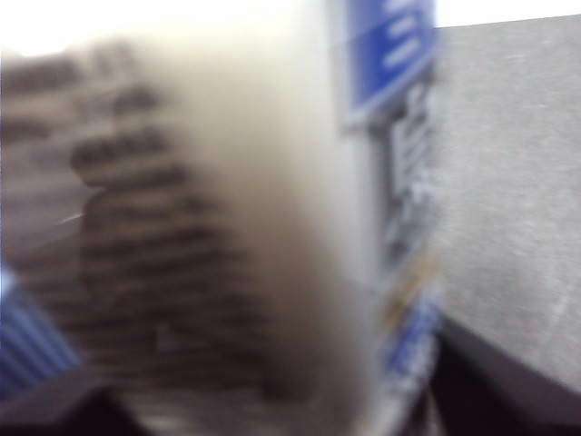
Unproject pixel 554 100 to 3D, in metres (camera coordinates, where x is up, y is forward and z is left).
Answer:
(0.097, 0.340, -0.212)

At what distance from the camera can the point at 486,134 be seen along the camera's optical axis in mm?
318

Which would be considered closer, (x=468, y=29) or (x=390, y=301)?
(x=390, y=301)

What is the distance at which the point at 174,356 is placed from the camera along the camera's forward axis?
0.061 m

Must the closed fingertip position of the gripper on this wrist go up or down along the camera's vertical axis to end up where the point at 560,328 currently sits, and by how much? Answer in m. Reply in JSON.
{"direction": "down", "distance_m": 0.021}

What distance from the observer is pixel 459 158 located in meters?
0.300

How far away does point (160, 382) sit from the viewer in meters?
0.065

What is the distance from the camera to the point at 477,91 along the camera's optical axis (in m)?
0.376

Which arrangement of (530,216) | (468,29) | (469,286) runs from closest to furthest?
(469,286)
(530,216)
(468,29)

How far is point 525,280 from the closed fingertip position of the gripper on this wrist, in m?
0.144

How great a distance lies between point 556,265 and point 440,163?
11.1 centimetres

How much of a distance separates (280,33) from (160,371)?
52 mm

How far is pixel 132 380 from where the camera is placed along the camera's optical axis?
0.216 feet

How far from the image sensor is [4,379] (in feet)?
0.333

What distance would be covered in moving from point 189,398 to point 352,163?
0.047m

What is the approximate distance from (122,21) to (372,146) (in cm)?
3.0

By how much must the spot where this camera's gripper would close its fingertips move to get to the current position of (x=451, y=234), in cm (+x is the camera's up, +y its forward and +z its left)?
(1.9, 12.0, -9.0)

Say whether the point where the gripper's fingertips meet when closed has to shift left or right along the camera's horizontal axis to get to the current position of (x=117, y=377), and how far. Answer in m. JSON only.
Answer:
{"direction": "left", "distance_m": 0.030}

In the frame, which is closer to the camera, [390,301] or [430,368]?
[390,301]

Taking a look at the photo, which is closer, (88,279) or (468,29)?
(88,279)

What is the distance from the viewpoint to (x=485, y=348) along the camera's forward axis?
0.091 meters

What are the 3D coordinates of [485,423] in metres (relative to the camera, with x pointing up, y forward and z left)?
(-0.042, 0.084, -0.038)

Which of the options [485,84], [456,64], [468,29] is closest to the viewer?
[485,84]

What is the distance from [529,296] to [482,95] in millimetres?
228

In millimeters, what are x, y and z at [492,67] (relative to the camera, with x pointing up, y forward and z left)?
(148, 409, -194)

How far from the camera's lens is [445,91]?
0.389 m

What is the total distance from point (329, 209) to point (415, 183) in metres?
0.020
